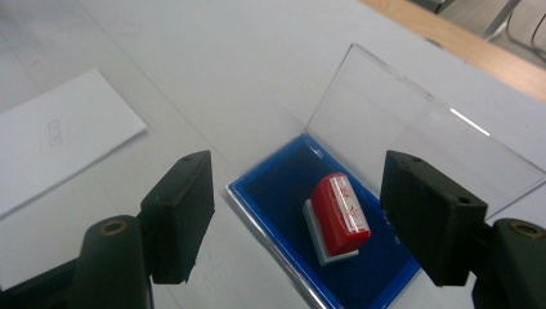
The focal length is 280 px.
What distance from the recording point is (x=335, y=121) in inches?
10.42

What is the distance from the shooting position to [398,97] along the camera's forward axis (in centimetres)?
21.4

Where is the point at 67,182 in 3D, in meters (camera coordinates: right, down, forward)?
(-0.168, 0.023, 0.227)

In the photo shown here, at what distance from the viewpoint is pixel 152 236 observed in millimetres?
69

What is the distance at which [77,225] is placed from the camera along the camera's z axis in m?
0.209

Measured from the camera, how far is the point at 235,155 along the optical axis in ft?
0.816

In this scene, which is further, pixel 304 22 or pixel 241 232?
pixel 304 22

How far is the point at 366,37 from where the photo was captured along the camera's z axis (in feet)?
1.140

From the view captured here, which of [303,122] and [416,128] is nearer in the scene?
[416,128]

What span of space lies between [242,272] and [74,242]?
0.125 m

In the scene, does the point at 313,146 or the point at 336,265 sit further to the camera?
the point at 313,146

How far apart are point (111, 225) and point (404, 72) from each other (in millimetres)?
332

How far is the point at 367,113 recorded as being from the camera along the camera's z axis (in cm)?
23.5

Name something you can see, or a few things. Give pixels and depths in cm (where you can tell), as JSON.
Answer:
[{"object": "blue case", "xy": [277, 187], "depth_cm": 21.8}, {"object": "red stamp", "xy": [341, 214], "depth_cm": 15.9}, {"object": "raised clear lid", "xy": [414, 122]}]

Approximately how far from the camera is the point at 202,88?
29.0 cm

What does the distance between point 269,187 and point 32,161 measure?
0.202m

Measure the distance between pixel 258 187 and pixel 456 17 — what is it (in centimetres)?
180.7

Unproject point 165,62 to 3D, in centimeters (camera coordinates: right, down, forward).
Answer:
(-11.8, -10.1, 30.8)
